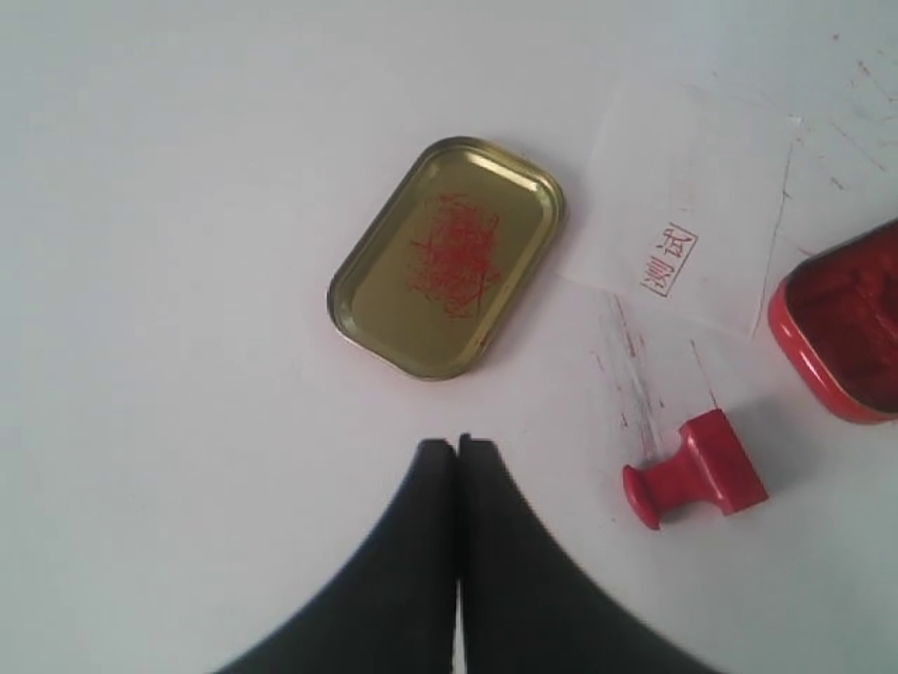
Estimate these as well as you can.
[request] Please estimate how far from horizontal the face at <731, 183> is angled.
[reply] 0°
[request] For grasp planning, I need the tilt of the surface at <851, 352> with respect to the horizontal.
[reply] 3°
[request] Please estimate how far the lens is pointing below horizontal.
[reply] 68°
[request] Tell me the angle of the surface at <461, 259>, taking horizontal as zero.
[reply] 0°
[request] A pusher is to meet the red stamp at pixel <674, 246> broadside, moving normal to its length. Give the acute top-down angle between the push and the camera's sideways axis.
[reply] 30°
